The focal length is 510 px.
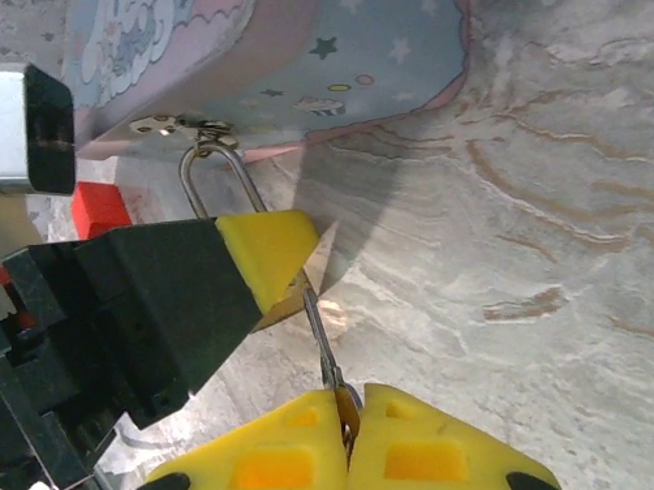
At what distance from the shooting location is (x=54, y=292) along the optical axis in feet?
0.429

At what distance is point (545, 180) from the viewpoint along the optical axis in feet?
0.422

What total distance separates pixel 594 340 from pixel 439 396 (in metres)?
0.052

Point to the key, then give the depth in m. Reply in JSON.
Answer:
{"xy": [321, 343], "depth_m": 0.161}

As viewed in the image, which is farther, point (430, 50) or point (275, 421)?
point (430, 50)

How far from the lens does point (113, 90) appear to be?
0.164m

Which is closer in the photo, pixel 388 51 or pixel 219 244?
pixel 388 51

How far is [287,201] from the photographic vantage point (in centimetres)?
22.2

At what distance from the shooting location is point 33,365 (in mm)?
130

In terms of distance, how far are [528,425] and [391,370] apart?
0.164 feet

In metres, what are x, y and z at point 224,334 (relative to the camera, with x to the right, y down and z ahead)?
(-0.029, 0.025, 0.148)

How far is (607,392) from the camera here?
0.378 ft

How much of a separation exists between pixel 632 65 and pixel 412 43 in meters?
0.052

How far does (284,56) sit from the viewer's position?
11.2 cm

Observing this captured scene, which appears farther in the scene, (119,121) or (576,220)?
(119,121)

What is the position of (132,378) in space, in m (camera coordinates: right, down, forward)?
(-0.055, 0.038, 0.148)

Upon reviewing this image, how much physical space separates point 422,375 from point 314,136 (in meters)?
0.095

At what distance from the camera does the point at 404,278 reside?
0.167 meters
